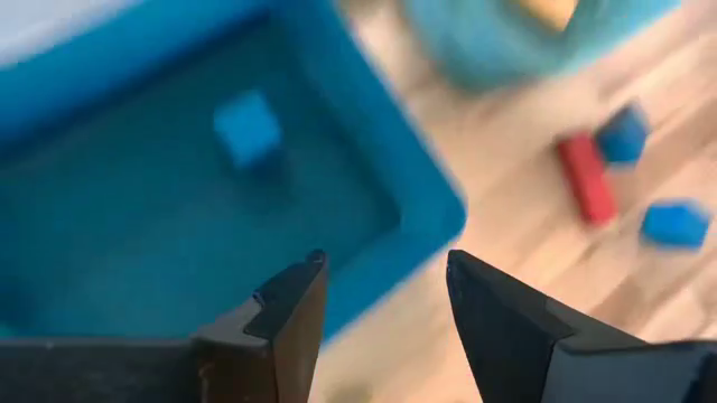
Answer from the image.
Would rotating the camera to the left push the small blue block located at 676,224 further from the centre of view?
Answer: Yes
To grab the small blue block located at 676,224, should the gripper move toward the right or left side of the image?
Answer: Right
